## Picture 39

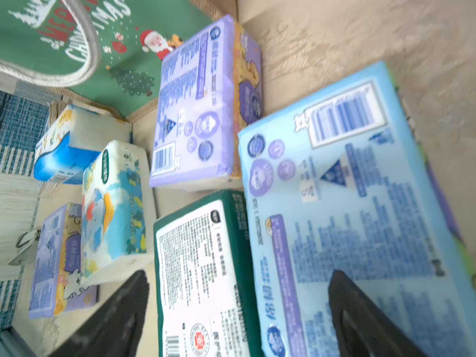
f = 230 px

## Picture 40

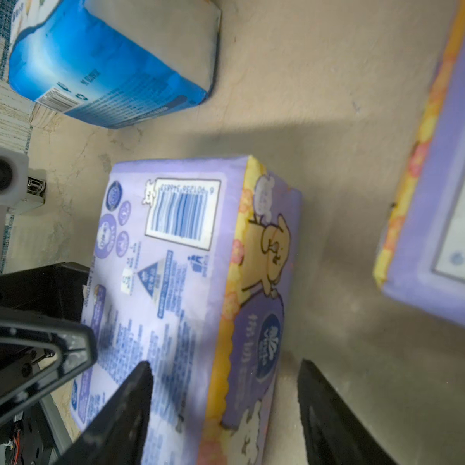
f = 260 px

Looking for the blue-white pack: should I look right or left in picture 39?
right
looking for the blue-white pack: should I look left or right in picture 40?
left
